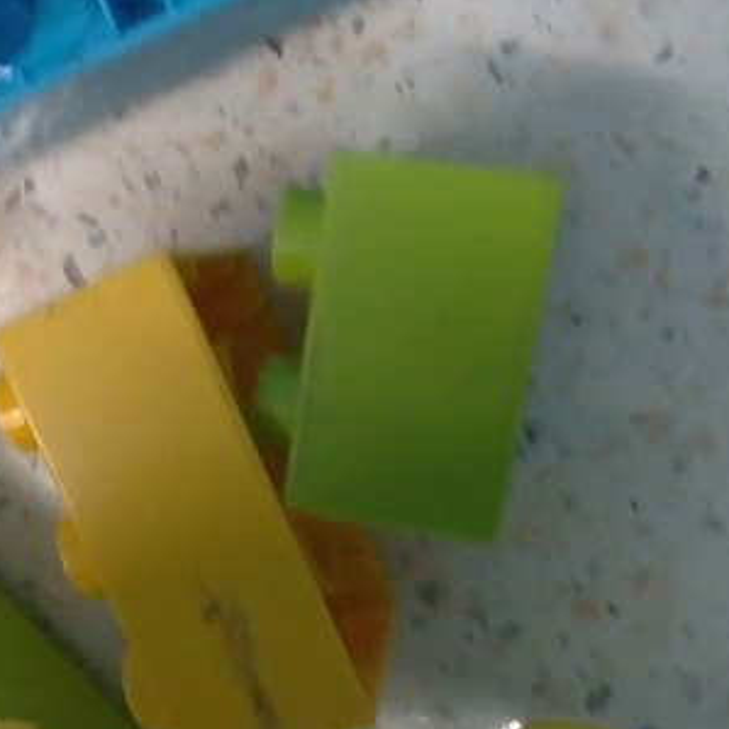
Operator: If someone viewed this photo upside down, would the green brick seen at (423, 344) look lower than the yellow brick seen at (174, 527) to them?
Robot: yes
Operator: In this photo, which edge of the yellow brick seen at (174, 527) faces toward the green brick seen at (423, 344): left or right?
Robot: right
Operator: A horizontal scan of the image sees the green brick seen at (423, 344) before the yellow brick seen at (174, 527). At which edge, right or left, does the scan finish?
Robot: left
